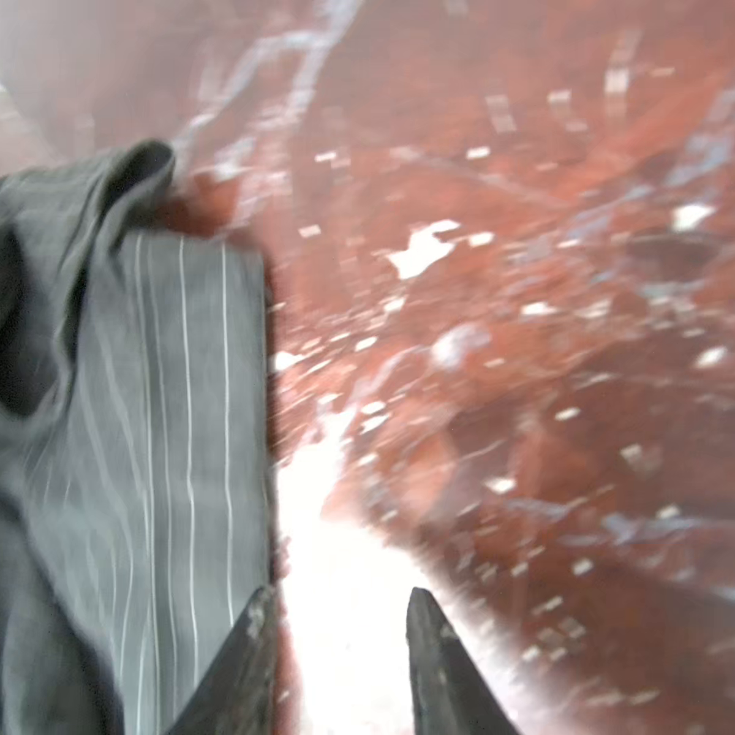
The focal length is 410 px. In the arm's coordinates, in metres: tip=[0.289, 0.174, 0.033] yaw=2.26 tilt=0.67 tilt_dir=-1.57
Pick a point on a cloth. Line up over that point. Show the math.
Cloth: at (22, 506)
Where the gripper would land: (375, 559)
Gap right in the picture: about -0.153 m
Gap up in the picture: about -0.008 m, after correcting for the viewing angle (in raw pixels, the point is above the landing spot)
Picture right, in the arm's axes = (cos(yaw), sin(yaw)) = (cos(2.26), sin(2.26)) = (-0.636, 0.772)
Picture up, in the arm's axes = (-sin(yaw), cos(yaw)) = (-0.772, -0.636)
Move = gap right * picture right + gap up * picture up = -0.153 * (-0.636, 0.772) + (-0.008) * (-0.772, -0.636) = (0.103, -0.113) m
New position = tip + move = (0.289, 0.174) + (0.103, -0.113) = (0.392, 0.061) m
Length of the move = sqrt(0.103^2 + (-0.113)^2) = 0.153 m
Lined up before the move (within 0.02 m)? 0.153 >= 0.02, so no
